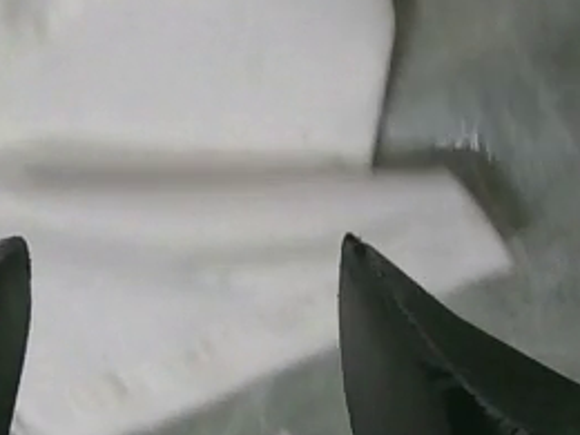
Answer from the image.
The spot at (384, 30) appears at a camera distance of 21.6 cm.
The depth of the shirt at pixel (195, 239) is 25.7 cm.
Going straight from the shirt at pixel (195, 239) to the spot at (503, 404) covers 17.9 cm.
